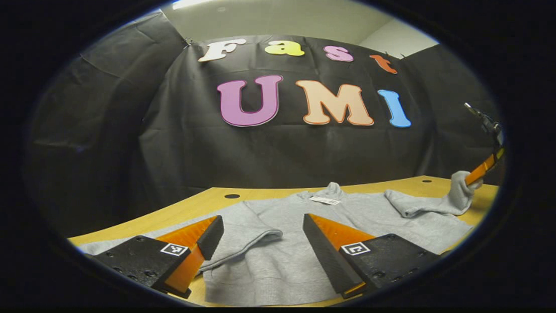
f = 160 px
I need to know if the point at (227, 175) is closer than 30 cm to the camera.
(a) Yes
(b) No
(b)

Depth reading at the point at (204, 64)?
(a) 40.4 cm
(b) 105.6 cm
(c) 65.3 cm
(c)

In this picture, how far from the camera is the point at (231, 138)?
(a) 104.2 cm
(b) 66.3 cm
(b)

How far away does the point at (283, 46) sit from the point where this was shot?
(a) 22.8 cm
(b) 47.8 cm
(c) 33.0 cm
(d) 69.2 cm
(d)

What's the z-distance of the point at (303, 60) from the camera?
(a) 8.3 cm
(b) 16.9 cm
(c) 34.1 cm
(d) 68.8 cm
(d)

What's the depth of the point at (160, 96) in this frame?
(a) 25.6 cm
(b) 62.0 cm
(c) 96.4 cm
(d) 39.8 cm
(b)

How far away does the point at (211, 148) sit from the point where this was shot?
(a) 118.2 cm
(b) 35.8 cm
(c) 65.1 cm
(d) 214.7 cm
(c)

